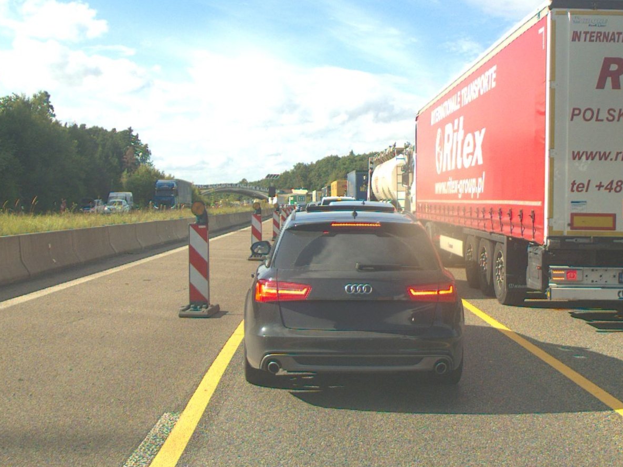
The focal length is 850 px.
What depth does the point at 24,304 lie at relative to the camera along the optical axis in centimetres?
1285

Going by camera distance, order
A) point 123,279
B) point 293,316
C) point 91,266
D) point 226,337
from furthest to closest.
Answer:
point 91,266
point 123,279
point 226,337
point 293,316

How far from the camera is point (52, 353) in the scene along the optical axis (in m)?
8.74

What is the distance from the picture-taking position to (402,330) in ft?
21.1

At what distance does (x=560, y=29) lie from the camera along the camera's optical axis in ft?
32.9

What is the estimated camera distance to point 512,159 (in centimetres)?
1237

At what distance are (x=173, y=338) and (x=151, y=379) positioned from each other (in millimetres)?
2219

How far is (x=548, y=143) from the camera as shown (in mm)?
10301

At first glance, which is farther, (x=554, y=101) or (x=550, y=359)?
(x=554, y=101)

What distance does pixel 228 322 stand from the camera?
11123 millimetres

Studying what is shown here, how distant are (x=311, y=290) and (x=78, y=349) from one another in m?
3.53

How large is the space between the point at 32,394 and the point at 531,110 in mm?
6850

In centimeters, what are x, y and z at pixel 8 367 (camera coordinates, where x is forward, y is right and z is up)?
(799, -278, -117)

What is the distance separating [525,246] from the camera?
10.2 m

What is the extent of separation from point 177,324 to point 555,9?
616cm

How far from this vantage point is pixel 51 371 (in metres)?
7.79

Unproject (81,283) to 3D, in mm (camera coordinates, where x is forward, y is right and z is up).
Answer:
(16070, -4292, -883)

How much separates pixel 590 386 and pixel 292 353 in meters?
2.61

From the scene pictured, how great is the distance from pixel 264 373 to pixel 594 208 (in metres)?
5.52

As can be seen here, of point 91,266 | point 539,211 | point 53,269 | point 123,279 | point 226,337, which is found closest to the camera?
point 226,337

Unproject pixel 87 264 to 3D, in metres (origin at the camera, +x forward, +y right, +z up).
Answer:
(21.11, -5.48, -0.72)

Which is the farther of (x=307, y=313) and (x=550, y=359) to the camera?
(x=550, y=359)

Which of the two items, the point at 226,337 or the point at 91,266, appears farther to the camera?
the point at 91,266
